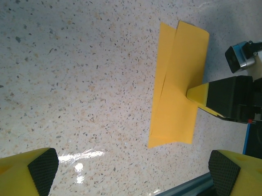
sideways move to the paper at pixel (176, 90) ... 7.1 cm right
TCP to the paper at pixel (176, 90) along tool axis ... 17.6 cm
